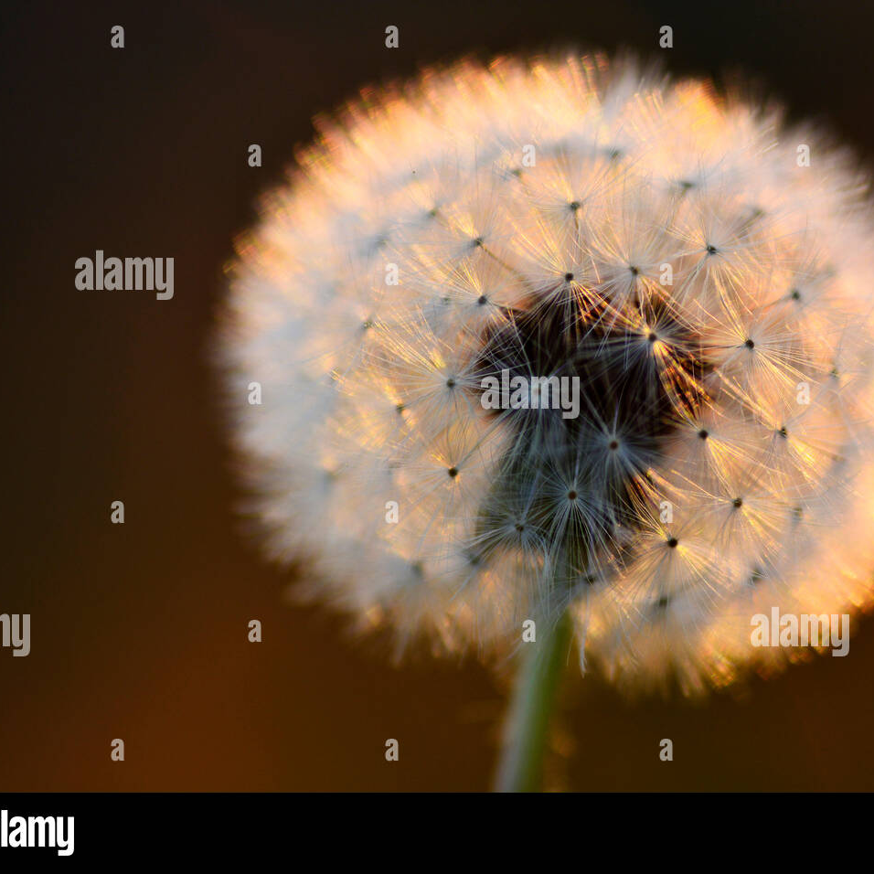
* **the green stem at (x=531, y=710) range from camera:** 1.9 inches
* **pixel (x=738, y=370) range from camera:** 1.7 inches
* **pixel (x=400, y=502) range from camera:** 1.8 inches
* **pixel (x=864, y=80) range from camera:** 2.3 inches
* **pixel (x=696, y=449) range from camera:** 1.7 inches
